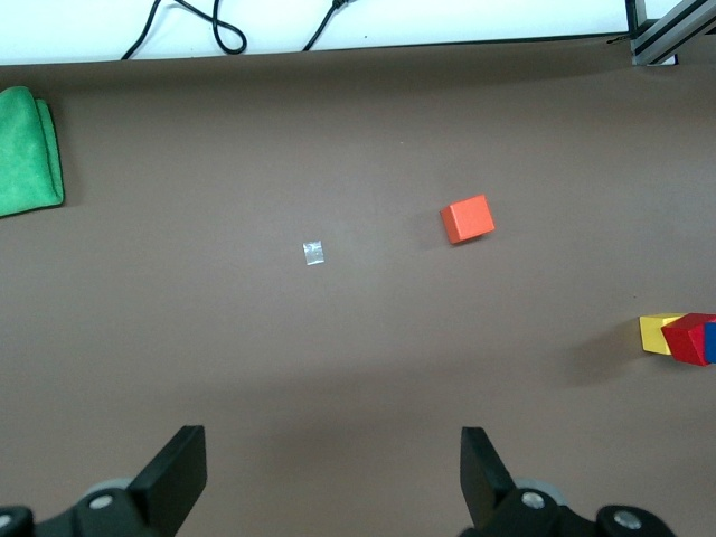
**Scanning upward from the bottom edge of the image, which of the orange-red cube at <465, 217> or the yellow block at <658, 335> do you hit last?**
the orange-red cube

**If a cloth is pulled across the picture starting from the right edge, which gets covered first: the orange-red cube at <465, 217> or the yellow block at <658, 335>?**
the yellow block

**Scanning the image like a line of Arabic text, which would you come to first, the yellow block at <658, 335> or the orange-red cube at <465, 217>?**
the yellow block

